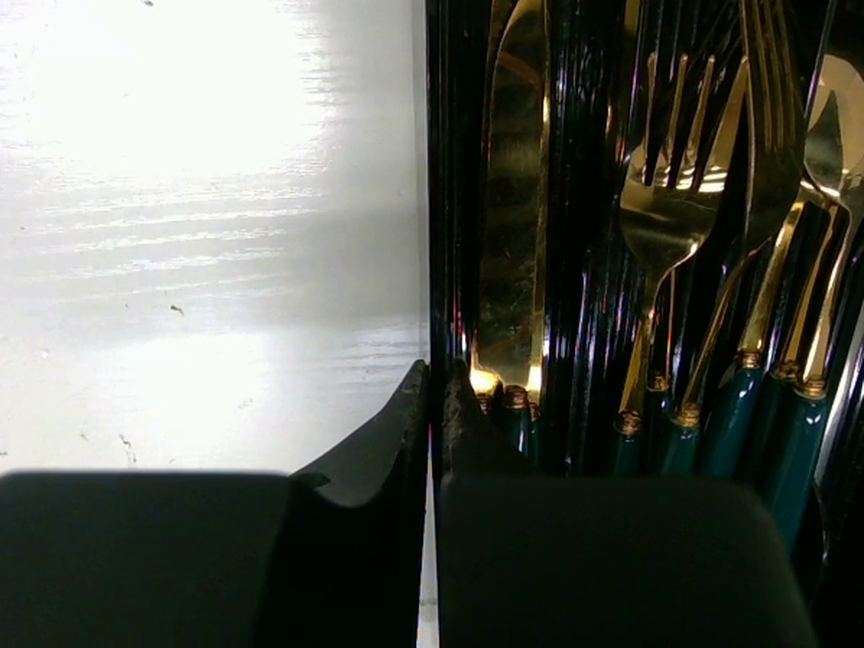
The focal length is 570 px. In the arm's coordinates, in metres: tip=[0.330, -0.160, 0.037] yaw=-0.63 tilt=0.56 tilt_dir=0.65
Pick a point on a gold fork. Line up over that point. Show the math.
Gold fork: at (669, 201)
Spot straight below the gripper: (430, 342)
Offset right in the picture ≈ 0.060 m
Offset up in the picture ≈ 0.043 m
Picture right, in the arm's axes = (cos(yaw), sin(yaw)) = (cos(-0.63), sin(-0.63)) = (0.808, -0.589)
Picture up, in the arm's axes = (-sin(yaw), cos(yaw)) = (0.589, 0.808)
Move = offset right × picture right + offset up × picture up = 0.060 × (0.808, -0.589) + 0.043 × (0.589, 0.808) = (0.074, -0.001) m
New position = tip + move = (0.330, -0.160) + (0.074, -0.001) = (0.404, -0.161) m
Distance to move = √(0.074² + (-0.001)²) = 0.074 m
Already lined up (within 0.02 m)? 0.074 ≥ 0.02, so no
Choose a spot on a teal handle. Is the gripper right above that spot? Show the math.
Teal handle: at (724, 438)
Spot straight below the gripper: (430, 342)
Offset right in the picture ≈ 0.086 m
Offset up in the picture ≈ -0.028 m
Picture right, in the arm's axes = (cos(yaw), sin(yaw)) = (cos(-0.63), sin(-0.63)) = (0.808, -0.589)
Picture up, in the arm's axes = (-sin(yaw), cos(yaw)) = (0.589, 0.808)
Move = offset right × picture right + offset up × picture up = 0.086 × (0.808, -0.589) + (-0.028) × (0.589, 0.808) = (0.053, -0.073) m
New position = tip + move = (0.330, -0.160) + (0.053, -0.073) = (0.383, -0.233) m
Distance to move = √(0.053² + (-0.073)²) = 0.090 m
Lined up (within 0.02 m)? 0.090 ≥ 0.02, so no
